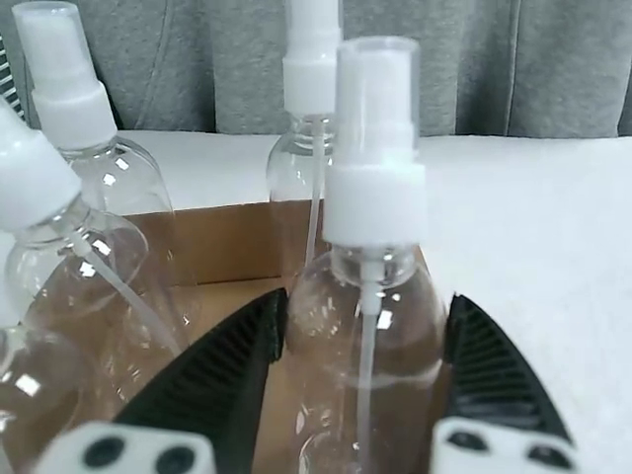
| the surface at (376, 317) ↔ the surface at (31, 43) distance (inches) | 5.0 |
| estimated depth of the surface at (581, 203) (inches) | 10.9 |
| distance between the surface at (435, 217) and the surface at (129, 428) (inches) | 9.2 |
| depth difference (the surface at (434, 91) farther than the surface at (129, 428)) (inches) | 9.8 |
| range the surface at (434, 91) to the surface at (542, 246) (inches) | 5.4 |
